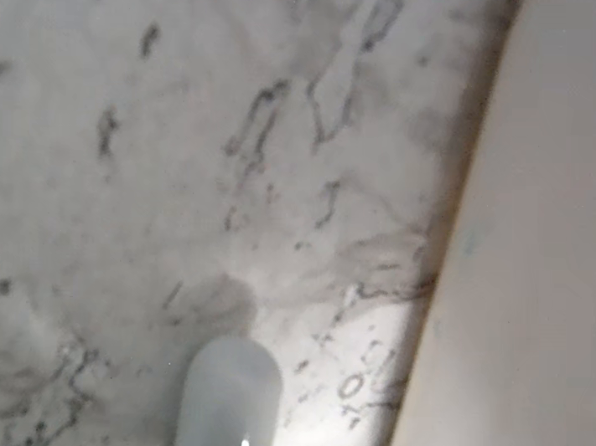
**How far does the camera sit from the surface at (x=346, y=414)?**
3.5 inches

**How far does the camera sit from the surface at (x=473, y=52)?**
3.0 inches

**How far does the camera sit from the surface at (x=391, y=340)?**
3.5 inches

**How far does the camera sit from the surface at (x=194, y=258)?**
2.4 inches

**How far does the camera sit from the surface at (x=224, y=174)?**
2.4 inches

**How far does the camera sit from the surface at (x=391, y=190)?**
3.1 inches

**how far away is the surface at (x=391, y=187) from the camera in this shot**
3.1 inches

**Measure the straight-line distance from the surface at (x=391, y=187) to the surface at (x=224, y=174).**
1.0 inches

